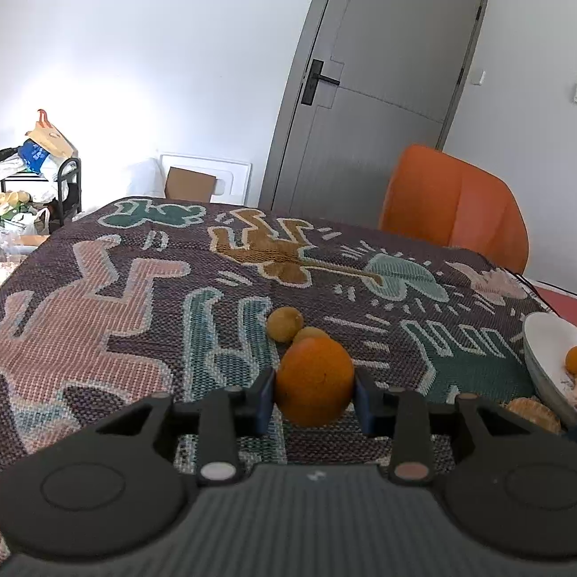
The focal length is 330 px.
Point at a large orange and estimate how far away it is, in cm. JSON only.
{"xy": [315, 371], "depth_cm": 12.4}
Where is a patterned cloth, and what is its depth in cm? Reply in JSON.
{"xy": [143, 297], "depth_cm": 24.0}
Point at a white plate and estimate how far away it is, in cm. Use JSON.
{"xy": [550, 335], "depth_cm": 32.5}
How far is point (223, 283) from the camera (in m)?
0.282
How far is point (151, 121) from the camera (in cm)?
129.4
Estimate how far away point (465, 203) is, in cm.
79.0
